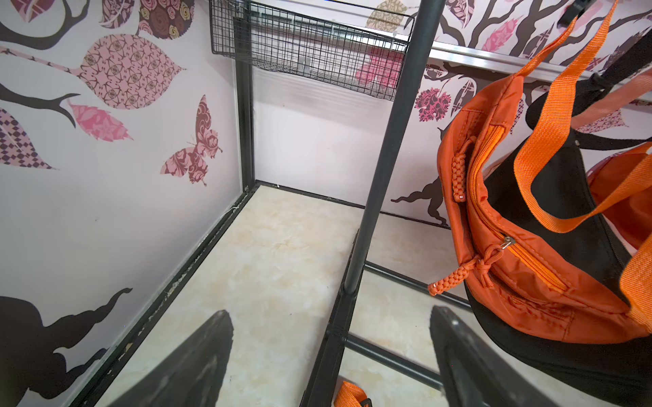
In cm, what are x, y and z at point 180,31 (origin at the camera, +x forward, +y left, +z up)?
(37.1, 24.1, 25.0)

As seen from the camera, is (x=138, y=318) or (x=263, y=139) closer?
(x=138, y=318)

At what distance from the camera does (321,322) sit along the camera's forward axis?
0.41 meters

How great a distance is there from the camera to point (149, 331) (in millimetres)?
359

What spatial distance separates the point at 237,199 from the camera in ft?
2.27

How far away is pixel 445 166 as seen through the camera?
26.7 cm

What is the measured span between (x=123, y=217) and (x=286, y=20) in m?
0.47

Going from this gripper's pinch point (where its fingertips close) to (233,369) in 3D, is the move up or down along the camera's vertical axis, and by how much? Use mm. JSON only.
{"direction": "down", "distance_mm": 190}

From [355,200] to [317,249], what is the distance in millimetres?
247

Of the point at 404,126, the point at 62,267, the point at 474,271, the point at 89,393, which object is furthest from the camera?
the point at 89,393

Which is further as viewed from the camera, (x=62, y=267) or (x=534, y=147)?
(x=62, y=267)

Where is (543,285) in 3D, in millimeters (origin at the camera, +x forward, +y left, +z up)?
(239, -226, -89)

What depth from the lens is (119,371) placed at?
317 millimetres

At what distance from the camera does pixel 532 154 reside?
0.24 metres

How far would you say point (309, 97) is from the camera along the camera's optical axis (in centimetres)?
59.5

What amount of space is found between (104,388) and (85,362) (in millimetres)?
72

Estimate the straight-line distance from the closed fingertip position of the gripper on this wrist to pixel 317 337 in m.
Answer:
0.34

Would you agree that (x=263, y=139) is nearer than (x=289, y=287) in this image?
No

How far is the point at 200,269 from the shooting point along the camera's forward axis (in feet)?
1.48

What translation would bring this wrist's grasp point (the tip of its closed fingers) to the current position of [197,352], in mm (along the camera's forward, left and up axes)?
(-23, 42, 4)

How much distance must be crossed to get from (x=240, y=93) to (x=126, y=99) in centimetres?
29.1

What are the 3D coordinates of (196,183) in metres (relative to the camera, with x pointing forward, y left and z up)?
(0.497, 0.287, 0.025)

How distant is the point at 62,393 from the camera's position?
0.32m

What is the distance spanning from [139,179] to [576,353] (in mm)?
599

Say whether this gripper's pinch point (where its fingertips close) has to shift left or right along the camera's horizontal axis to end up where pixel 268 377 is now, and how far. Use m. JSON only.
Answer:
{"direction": "left", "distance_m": 0.088}

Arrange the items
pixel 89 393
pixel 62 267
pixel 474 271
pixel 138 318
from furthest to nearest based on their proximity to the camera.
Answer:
pixel 138 318, pixel 89 393, pixel 62 267, pixel 474 271

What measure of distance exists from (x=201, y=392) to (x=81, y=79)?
0.35m
